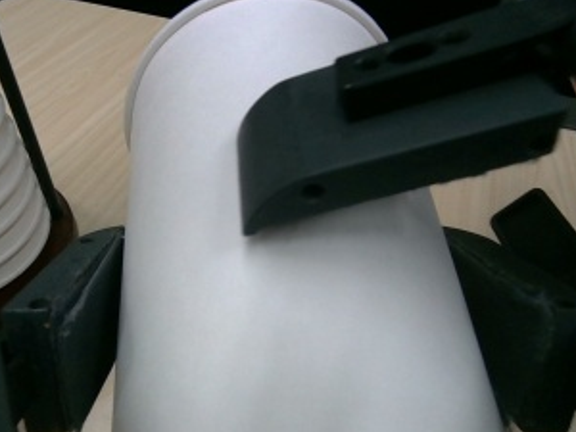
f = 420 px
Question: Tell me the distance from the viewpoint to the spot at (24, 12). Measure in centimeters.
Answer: 41.1 centimeters, roughly.

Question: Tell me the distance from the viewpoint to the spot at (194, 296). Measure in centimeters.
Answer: About 6.4 centimeters.

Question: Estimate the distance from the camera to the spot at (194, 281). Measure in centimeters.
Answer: It's about 6.5 centimeters away.

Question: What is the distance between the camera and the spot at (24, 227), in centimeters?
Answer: Roughly 17.9 centimeters from the viewpoint.

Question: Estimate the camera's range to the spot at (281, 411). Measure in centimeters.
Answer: I'd estimate 5.6 centimeters.

